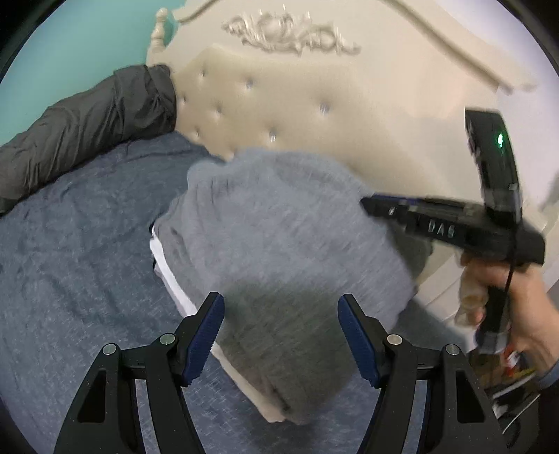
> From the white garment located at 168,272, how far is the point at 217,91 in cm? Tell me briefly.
I get 48.0 cm.
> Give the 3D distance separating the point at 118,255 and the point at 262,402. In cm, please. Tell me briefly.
Close to 35.8 cm.
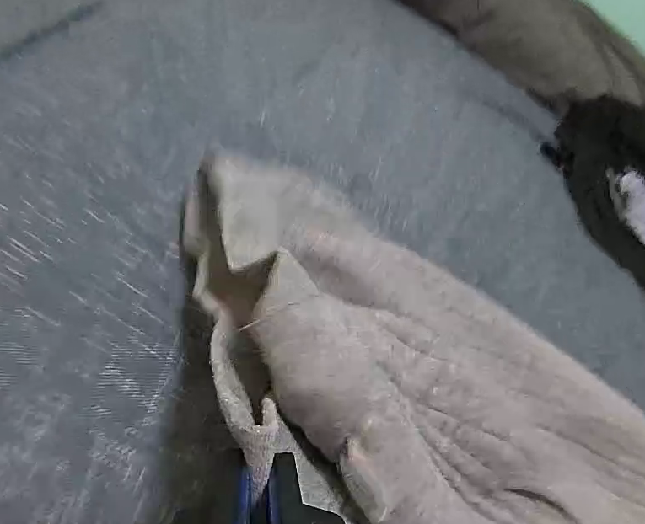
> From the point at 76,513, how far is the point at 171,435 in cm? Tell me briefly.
I get 5.2 cm.
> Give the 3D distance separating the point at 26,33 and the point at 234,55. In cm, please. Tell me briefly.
Close to 17.9 cm.
